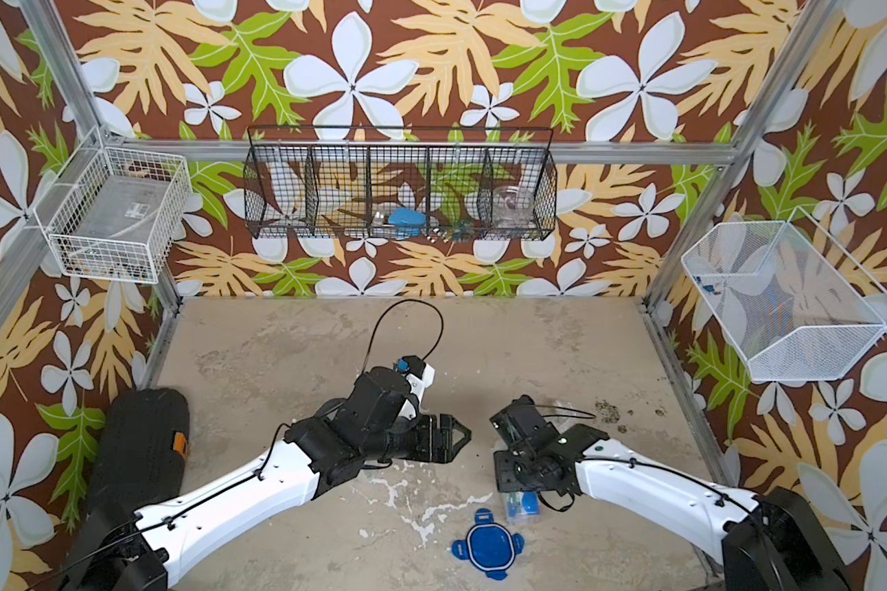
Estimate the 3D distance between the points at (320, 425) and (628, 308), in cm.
94.2
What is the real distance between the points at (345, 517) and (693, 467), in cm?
66.3
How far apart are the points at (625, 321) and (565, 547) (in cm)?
60.0
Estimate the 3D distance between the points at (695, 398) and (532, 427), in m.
0.635
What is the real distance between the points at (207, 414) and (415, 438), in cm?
53.2
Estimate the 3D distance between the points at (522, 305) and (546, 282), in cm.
8.4
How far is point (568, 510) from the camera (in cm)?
69.7
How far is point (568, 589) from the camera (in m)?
0.825
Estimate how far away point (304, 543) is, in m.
0.873
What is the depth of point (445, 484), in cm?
93.7
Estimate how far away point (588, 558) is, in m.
0.853
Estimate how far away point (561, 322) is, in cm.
119.3
